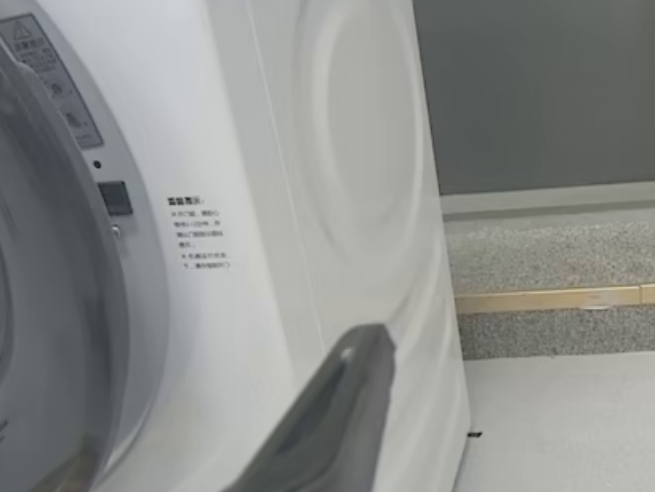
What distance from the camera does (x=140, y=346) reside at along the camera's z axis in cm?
58.4

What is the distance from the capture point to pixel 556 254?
126.5cm

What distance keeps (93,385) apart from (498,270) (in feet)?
2.764

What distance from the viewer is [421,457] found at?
2.711 feet

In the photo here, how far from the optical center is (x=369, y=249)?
0.700 metres

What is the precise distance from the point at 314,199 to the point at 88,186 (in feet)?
0.527

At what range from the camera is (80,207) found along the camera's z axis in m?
0.488

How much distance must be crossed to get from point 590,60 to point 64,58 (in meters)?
0.994

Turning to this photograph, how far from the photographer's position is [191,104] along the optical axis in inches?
19.64

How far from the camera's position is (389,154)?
2.526 ft

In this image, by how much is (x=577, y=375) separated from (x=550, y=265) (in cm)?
19.7

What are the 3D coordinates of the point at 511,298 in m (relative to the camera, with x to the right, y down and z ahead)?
(0.275, 0.084, 1.184)

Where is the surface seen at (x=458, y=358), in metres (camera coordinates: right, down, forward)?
(0.159, 0.141, 0.974)

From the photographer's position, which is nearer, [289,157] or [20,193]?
[20,193]

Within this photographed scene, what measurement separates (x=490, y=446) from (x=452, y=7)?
738mm

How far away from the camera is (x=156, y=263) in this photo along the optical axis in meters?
0.562

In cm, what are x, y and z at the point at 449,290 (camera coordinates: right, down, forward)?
(14.4, 5.7, 95.6)

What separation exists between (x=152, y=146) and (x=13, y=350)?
6.52 inches

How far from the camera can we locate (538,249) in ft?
4.271

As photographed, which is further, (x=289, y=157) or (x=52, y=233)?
(x=289, y=157)
